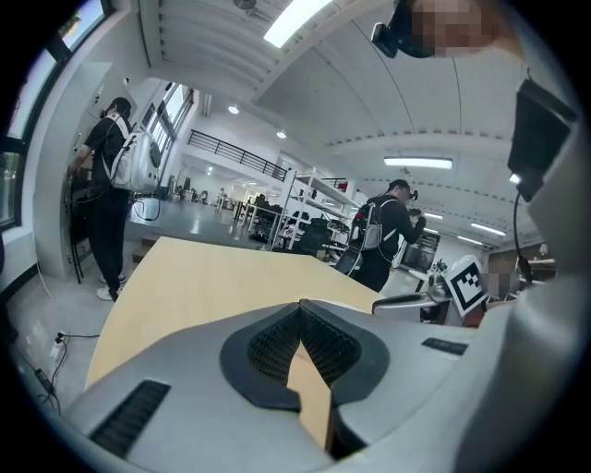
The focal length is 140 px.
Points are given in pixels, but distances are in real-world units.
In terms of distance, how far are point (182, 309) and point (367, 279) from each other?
1189 millimetres

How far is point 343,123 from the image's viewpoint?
1964mm

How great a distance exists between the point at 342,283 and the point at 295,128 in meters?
2.866

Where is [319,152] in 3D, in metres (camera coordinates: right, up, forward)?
(0.521, 1.913, 2.932)

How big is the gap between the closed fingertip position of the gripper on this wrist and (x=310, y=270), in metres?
0.697

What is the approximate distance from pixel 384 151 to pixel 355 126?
33.47 inches

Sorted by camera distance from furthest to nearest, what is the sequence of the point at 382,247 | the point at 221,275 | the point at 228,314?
the point at 382,247 > the point at 221,275 > the point at 228,314

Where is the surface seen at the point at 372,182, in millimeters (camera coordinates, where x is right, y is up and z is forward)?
(2335, 1652, 3883)

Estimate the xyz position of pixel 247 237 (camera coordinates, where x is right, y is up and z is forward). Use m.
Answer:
(-1.061, -0.050, 2.900)

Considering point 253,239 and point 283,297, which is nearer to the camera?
point 283,297

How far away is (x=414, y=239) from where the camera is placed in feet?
3.142

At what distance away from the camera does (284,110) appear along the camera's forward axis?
1990 millimetres

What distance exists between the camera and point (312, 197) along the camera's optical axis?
263.0 cm

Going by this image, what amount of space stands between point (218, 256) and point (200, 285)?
0.779 feet

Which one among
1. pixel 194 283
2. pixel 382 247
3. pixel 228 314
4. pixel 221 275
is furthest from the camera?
pixel 382 247

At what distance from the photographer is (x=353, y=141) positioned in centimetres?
236.3

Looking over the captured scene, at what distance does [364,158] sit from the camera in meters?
2.807

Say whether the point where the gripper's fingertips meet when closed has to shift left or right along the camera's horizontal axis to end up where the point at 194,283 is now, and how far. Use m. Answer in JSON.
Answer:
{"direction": "left", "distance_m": 0.300}

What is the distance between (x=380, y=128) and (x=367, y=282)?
236.6 centimetres

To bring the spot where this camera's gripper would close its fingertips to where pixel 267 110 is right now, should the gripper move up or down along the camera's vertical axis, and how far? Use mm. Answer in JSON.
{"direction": "up", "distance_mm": 2222}

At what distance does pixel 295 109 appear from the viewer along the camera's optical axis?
191.8 centimetres

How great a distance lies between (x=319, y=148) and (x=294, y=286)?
127.84 inches

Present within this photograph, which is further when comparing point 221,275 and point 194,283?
point 221,275

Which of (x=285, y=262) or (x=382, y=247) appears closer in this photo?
(x=285, y=262)

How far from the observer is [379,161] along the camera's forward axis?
104.70 inches

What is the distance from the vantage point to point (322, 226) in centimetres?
215.7

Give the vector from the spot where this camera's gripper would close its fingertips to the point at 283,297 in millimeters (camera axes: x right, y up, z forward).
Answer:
(-52, -151, 323)
